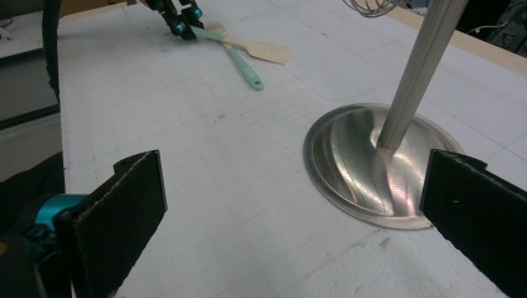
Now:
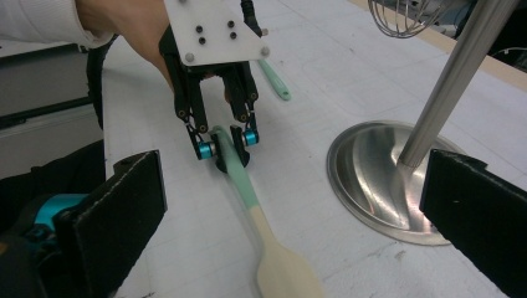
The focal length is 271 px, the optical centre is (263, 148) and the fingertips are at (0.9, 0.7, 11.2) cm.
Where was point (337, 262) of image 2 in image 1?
[319, 257]
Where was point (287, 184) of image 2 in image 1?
[263, 178]
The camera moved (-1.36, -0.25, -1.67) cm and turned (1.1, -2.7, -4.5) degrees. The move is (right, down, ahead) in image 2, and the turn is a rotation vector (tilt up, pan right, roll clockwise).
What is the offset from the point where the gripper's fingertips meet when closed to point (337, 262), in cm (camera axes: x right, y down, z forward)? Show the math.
Match in image 1: (319, 257)
Lens distortion: small
Corrected for the turn = (319, 257) rotated by (-1.1, 2.7, 4.5) degrees = (324, 269)
Parallax in x = 324 - 337 = -13 px
Pixels from centre = 324 - 263 = 61 px
Depth = (focal length * move right - pixels from centre * move ahead) / parallax = (271 * (-1.36) - 61 * (-1.67)) / (-13) = (-368.56 - (-101.87)) / (-13) = -266.69 / (-13) = 20.5 cm
Right of the camera = (x - centre x) * depth / focal length = (337 - 263) * 20.5 / 271 = 5.6 cm
Down from the camera = (y - centre y) * depth / focal length = (262 - 148) * 20.5 / 271 = 8.6 cm
Offset = (right, down, depth) - fingertips = (5.6, 8.6, 20.5) - (0.9, 0.7, 11.2) = (4.7, 7.9, 9.3) cm
Between the fingers? no
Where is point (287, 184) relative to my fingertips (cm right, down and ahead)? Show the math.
Match in image 1: (263, 178)
Lens distortion: small
Corrected for the turn = (263, 178) rotated by (-1.1, 2.7, 4.5) degrees = (273, 184)
Parallax in x = 273 - 287 = -14 px
Pixels from centre = 273 - 263 = 10 px
Depth = (focal length * move right - pixels from centre * move ahead) / parallax = (271 * (-1.36) - 10 * (-1.67)) / (-14) = (-368.56 - (-16.7)) / (-14) = -351.86 / (-14) = 25.1 cm
Right of the camera = (x - centre x) * depth / focal length = (287 - 263) * 25.1 / 271 = 2.2 cm
Down from the camera = (y - centre y) * depth / focal length = (184 - 148) * 25.1 / 271 = 3.3 cm
Offset = (right, down, depth) - fingertips = (2.2, 3.3, 25.1) - (0.9, 0.7, 11.2) = (1.3, 2.6, 13.9) cm
Between the fingers? no
